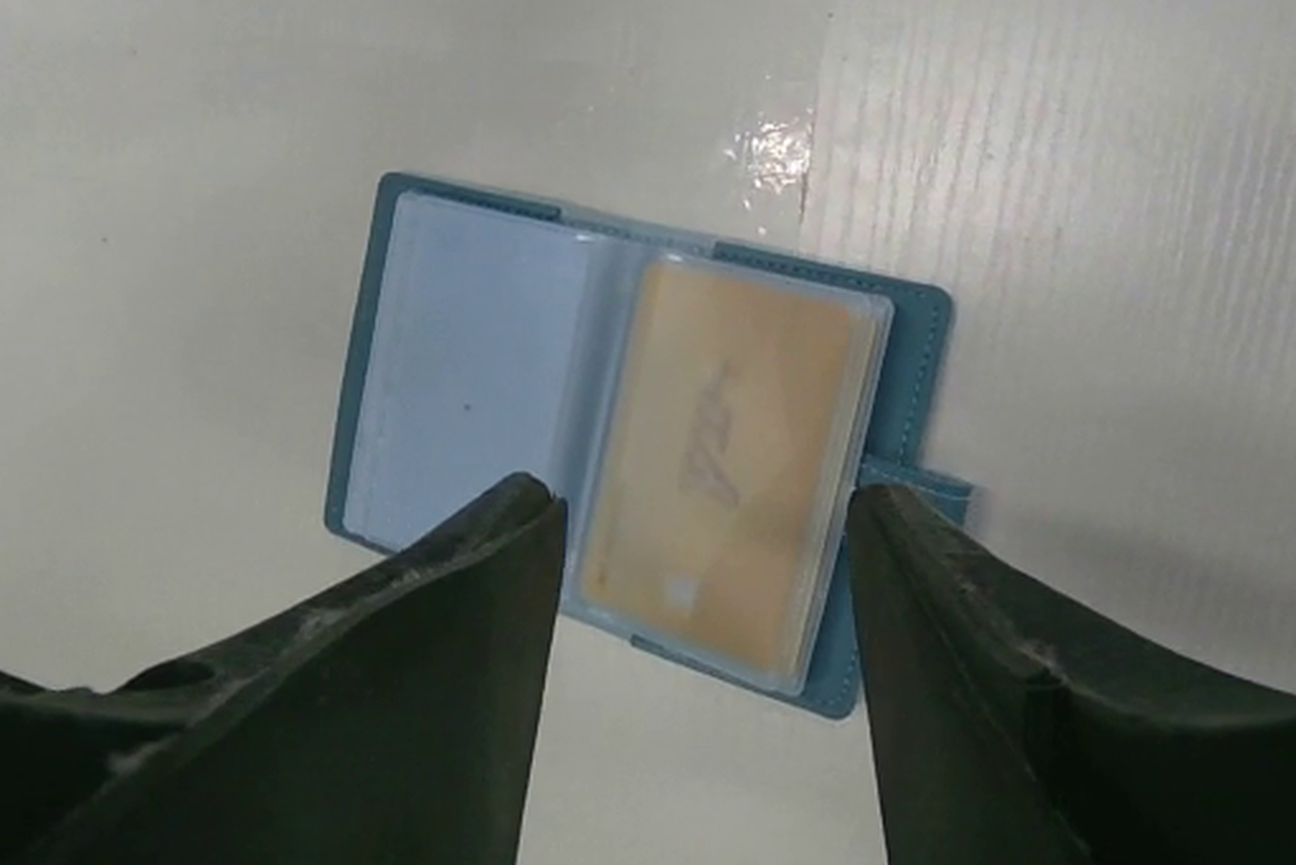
Operator: How far away does the card holder @ (x=498, y=308) sit from the point where this was shot (mm)? A rough figure will do. Number only.
Robot: 261
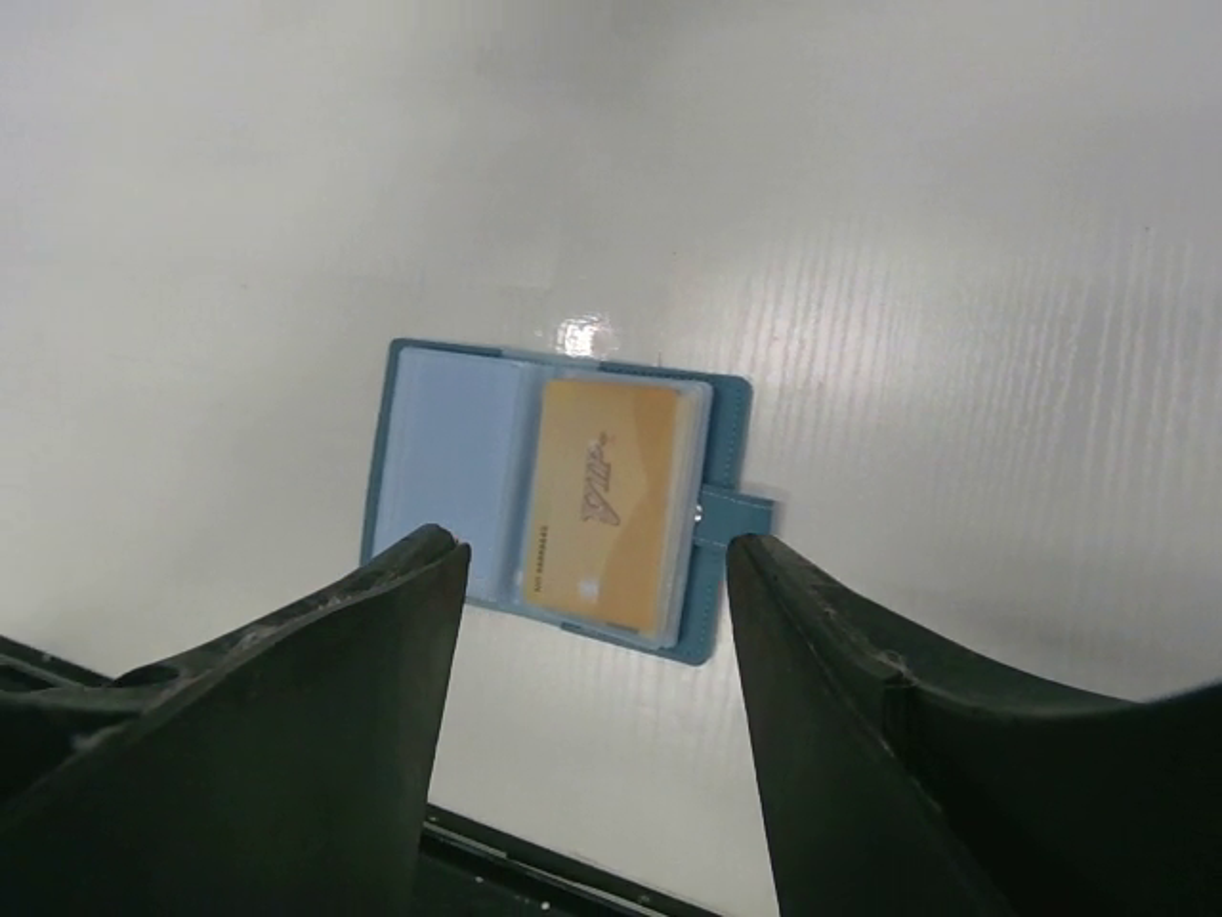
Operator: How far away does the tan-orange card sit from the point where this was shot (mm)? A rough figure will do. Number only.
Robot: 275
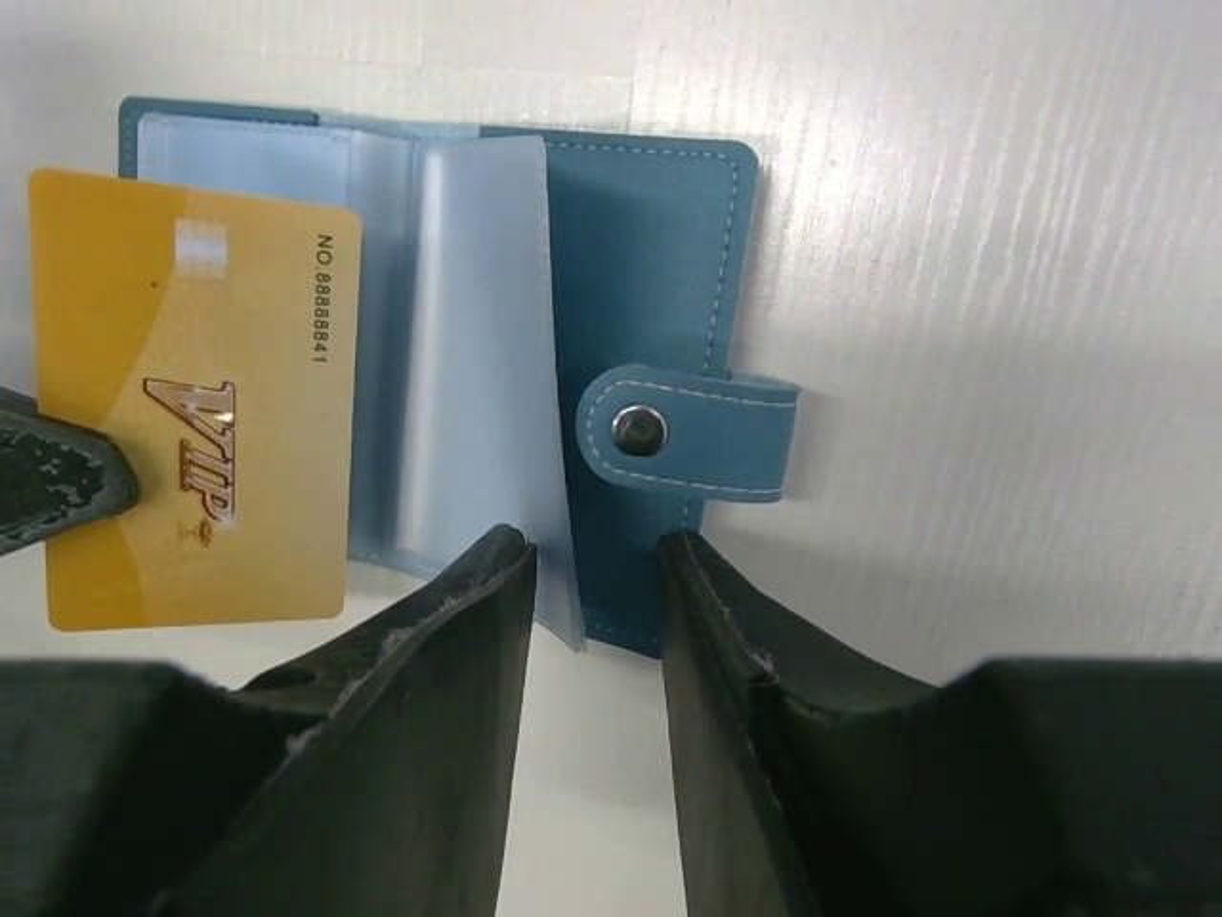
Operator: How far away does the card sit from the point where this was shot (mm)? A rough figure will do. Number only.
Robot: 128
